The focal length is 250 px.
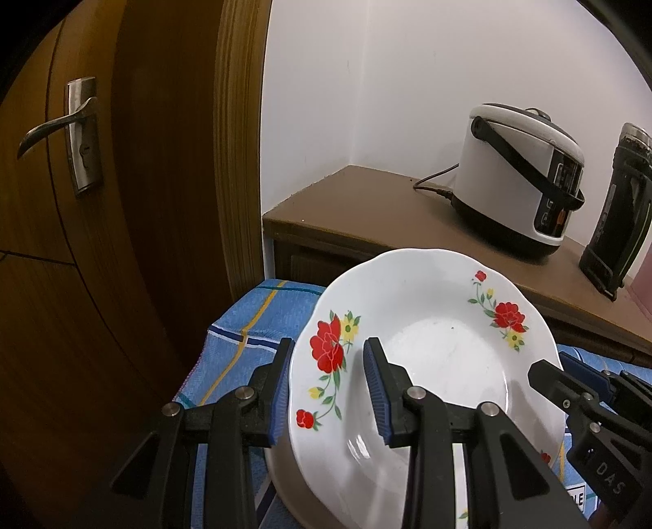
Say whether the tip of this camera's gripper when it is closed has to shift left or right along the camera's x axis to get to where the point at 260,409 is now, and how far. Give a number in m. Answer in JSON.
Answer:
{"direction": "left", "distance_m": 0.022}

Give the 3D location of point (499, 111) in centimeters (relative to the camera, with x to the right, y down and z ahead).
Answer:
(22.4, -22.0, 21.0)

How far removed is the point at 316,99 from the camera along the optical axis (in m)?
0.31

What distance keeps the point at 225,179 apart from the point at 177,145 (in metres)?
0.06

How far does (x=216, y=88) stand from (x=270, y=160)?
0.407ft

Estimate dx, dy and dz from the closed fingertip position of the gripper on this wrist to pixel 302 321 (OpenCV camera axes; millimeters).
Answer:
(-22, 1, 87)

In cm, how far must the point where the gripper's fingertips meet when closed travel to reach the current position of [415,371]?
5.5

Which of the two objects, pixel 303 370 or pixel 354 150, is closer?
pixel 303 370

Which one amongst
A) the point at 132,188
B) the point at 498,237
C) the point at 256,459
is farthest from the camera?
the point at 498,237

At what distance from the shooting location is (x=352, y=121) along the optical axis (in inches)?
19.68

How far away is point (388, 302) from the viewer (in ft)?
0.47

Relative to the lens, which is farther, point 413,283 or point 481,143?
point 481,143

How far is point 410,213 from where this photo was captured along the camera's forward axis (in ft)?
1.15

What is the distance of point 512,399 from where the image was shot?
0.384ft

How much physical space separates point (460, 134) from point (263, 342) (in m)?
0.60

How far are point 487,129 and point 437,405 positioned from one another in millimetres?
332

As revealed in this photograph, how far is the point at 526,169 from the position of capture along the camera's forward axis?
206 millimetres

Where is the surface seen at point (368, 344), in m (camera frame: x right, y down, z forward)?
(0.019, 0.030, 0.113)

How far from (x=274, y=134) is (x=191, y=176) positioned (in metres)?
0.11

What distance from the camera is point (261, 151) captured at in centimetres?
23.7

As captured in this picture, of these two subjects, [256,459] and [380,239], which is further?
[380,239]

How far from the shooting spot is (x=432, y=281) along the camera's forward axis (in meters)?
0.15

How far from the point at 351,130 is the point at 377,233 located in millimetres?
379

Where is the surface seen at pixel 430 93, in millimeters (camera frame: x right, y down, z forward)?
(241, -438, 428)

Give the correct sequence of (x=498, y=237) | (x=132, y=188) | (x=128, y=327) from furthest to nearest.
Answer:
(x=128, y=327), (x=498, y=237), (x=132, y=188)

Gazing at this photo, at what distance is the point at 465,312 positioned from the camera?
150 millimetres

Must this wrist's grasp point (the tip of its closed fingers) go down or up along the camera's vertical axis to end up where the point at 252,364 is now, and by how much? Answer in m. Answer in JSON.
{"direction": "down", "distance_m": 0.029}
